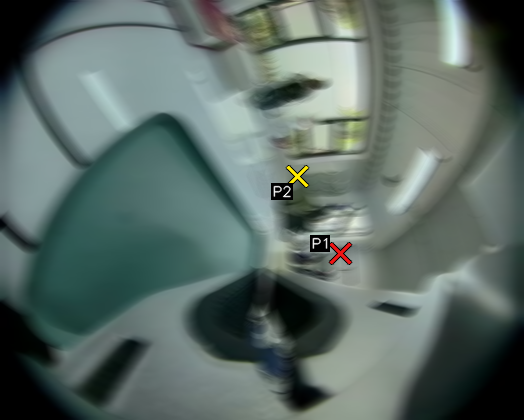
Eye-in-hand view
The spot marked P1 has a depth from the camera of 6.66 m.
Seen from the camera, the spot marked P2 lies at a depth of 2.83 m.
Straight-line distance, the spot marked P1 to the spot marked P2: 6.63 m.
